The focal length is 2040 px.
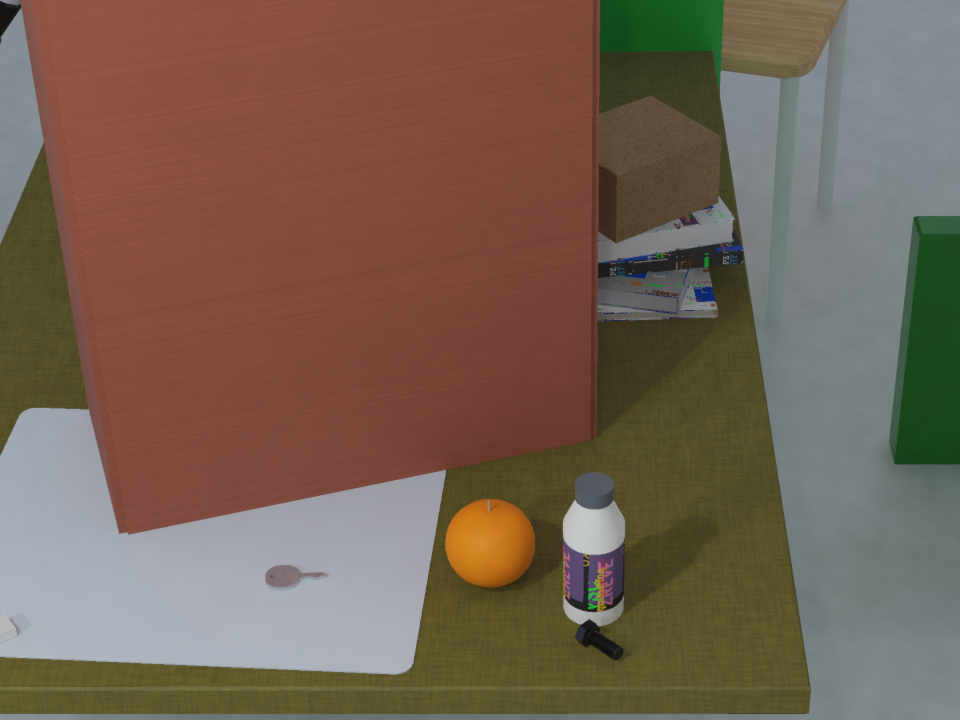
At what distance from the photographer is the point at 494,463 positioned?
178.8cm

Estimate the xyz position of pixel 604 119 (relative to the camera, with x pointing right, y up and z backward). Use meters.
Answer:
(0.123, 0.237, -2.003)

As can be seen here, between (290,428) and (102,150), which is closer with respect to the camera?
(102,150)

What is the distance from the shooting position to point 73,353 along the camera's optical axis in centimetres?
194.8

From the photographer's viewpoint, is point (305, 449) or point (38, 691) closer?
point (38, 691)

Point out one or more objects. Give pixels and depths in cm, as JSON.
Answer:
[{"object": "bottle", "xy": [593, 552], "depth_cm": 156.6}, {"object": "bolt", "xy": [597, 640], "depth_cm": 157.6}]

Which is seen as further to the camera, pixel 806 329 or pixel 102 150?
pixel 806 329

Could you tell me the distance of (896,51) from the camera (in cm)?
397.6

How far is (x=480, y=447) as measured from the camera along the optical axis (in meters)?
1.78

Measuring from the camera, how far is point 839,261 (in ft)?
10.97

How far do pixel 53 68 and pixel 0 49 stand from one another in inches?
107.52

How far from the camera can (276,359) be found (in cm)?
166.5

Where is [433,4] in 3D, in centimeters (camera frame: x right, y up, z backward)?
(-3.5, 26.8, -153.2)

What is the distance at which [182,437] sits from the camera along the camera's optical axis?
66.13 inches

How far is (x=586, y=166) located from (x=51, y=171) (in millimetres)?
440

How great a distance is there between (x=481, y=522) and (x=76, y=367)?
50.8cm

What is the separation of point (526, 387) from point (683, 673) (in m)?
0.31

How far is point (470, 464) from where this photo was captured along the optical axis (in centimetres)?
178.4
